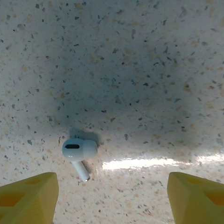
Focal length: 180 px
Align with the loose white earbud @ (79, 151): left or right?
left
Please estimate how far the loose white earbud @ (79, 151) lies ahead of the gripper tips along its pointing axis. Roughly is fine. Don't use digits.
two centimetres
